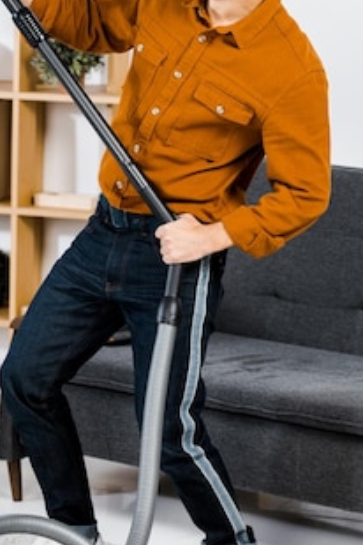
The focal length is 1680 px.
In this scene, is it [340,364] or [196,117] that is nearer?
[196,117]

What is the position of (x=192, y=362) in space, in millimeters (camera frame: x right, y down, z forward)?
(21, 164, 3086)

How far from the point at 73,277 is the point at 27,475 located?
1216 millimetres

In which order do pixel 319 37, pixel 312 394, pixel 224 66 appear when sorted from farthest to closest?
pixel 319 37, pixel 312 394, pixel 224 66

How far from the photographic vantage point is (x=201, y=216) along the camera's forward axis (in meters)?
3.06

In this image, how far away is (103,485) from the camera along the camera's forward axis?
13.8 ft

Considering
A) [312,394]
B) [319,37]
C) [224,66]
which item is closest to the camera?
[224,66]

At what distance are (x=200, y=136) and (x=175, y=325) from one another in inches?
15.0

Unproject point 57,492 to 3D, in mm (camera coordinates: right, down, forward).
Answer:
(-245, 434, 3329)

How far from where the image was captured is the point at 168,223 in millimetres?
2893

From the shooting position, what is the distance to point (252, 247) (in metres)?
2.94

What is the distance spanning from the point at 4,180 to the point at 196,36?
8.00 ft

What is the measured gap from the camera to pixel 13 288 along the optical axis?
208 inches

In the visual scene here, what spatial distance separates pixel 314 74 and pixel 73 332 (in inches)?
26.4

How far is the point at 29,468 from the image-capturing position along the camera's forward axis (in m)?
4.29

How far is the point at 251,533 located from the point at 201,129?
82 cm

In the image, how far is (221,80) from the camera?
2978 mm

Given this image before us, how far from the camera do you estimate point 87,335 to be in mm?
3203

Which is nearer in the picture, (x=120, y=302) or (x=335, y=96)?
(x=120, y=302)

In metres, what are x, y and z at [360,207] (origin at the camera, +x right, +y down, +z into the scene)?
(0.45, -0.16, 4.26)

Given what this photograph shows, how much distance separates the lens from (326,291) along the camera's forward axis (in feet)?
14.0

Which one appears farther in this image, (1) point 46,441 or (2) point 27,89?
(2) point 27,89

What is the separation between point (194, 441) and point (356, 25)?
2159 millimetres
